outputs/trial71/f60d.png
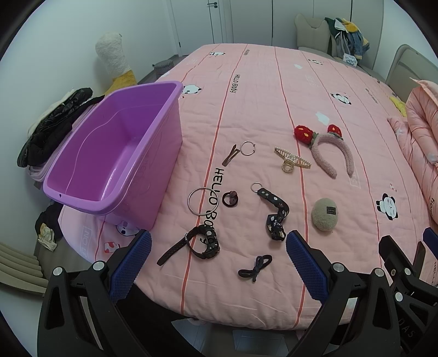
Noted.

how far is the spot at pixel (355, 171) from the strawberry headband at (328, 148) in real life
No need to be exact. 12 centimetres
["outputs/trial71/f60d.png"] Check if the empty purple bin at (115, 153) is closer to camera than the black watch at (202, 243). No
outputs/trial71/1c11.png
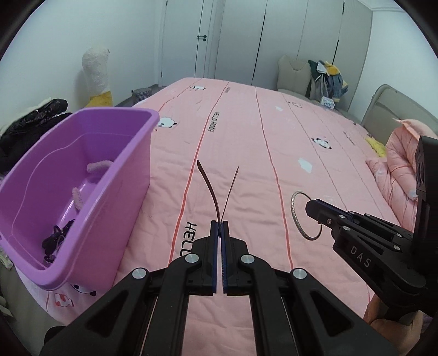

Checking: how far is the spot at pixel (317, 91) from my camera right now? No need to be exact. 152 centimetres
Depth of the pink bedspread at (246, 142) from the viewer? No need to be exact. 60 centimetres
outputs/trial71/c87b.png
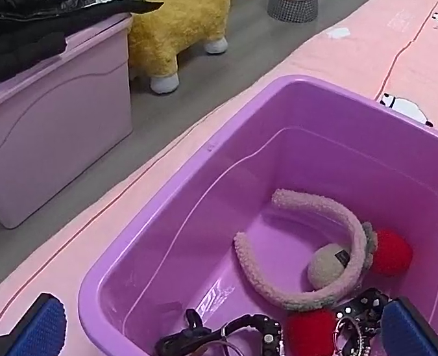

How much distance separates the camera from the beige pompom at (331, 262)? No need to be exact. 44 centimetres
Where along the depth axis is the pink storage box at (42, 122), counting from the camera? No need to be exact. 101 centimetres
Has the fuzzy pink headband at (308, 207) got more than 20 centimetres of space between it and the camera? Yes
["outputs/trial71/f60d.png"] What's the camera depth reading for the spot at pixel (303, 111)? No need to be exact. 55 centimetres
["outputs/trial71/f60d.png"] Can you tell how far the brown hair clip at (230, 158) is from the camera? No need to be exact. 45 centimetres
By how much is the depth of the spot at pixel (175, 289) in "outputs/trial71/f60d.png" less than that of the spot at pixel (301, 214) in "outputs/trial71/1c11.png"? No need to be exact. 12 centimetres
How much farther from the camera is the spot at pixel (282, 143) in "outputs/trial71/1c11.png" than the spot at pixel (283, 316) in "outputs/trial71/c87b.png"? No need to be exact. 22 centimetres
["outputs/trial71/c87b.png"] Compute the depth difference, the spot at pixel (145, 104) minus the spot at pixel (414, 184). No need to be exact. 109 centimetres
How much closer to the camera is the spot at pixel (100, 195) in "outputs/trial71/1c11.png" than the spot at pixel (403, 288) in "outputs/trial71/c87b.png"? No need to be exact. 27 centimetres
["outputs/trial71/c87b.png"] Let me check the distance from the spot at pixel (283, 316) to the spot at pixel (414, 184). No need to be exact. 22 centimetres
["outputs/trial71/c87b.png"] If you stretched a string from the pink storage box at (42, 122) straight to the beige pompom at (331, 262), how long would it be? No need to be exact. 88 centimetres
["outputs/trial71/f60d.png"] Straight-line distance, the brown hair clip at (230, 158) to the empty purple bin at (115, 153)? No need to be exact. 36 centimetres
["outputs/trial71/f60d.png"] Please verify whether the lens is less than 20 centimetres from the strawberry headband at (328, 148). No
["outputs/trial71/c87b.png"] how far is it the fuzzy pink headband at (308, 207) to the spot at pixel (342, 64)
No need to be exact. 45 centimetres
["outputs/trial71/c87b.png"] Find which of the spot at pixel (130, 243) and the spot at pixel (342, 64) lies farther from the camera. The spot at pixel (342, 64)
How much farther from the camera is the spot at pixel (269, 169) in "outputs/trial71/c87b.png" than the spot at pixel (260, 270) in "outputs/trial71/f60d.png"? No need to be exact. 20 centimetres
